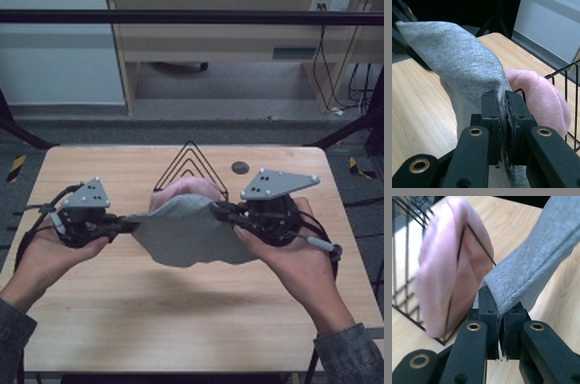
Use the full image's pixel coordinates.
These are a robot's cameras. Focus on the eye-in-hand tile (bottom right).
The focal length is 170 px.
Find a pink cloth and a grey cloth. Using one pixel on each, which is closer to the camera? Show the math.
Pink cloth: at (448, 269), depth ≈ 18.3 cm
Grey cloth: at (542, 263), depth ≈ 8.3 cm
Depths: 8.3 < 18.3
Answer: grey cloth
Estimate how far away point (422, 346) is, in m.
0.29
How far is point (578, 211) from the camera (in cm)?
7.6
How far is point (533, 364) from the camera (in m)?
0.07
